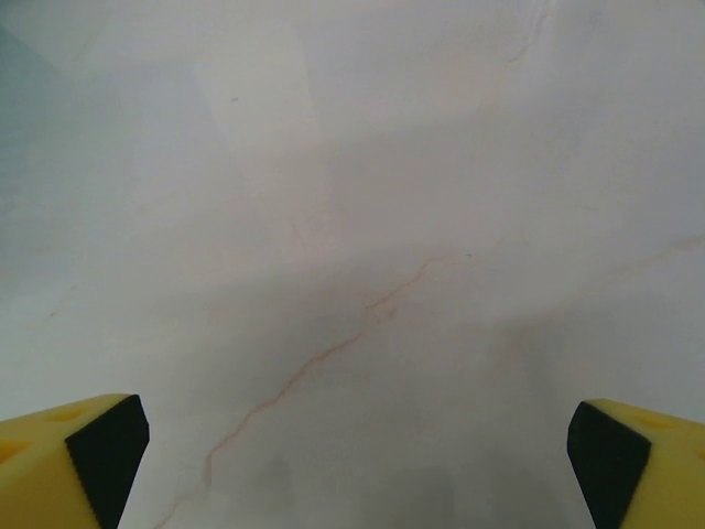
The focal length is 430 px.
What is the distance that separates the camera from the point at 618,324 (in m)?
0.147

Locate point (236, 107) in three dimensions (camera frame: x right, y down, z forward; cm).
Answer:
(-5.8, -8.0, 21.9)

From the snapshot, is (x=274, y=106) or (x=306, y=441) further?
(x=274, y=106)

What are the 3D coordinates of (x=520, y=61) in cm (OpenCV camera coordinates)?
(8.5, -10.1, 21.3)

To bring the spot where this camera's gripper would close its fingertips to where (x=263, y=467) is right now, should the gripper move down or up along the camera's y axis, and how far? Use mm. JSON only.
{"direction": "down", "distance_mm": 31}

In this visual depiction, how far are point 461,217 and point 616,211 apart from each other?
0.060 metres

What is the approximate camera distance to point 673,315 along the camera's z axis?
0.479 feet

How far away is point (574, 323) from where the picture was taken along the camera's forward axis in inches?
5.84

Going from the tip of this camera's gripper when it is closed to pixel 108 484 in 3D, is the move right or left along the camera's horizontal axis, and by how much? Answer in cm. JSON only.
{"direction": "left", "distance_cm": 4.8}

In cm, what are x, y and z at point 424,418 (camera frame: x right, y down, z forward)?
(2.4, 4.9, 13.9)

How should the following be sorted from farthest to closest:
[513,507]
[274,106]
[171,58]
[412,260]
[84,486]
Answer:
1. [171,58]
2. [274,106]
3. [412,260]
4. [513,507]
5. [84,486]

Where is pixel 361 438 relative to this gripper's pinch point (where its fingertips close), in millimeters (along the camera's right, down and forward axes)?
(2, 22, 44)

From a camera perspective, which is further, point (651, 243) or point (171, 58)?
point (171, 58)

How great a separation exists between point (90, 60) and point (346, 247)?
20.4 centimetres

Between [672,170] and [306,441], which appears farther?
[672,170]

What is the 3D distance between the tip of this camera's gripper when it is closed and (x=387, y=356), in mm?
57

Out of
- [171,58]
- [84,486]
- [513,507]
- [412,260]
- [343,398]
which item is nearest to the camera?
[84,486]

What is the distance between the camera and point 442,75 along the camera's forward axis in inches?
8.44

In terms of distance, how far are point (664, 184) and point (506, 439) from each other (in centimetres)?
12.1

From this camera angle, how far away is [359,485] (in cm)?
13.2

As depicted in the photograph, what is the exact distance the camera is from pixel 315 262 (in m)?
0.171

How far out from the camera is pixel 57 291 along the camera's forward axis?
0.581 feet

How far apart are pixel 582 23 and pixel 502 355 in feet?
0.611

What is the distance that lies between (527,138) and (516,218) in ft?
0.144

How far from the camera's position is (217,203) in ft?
0.624

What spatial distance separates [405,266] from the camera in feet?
0.544

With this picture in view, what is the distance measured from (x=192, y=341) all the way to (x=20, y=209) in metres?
0.118
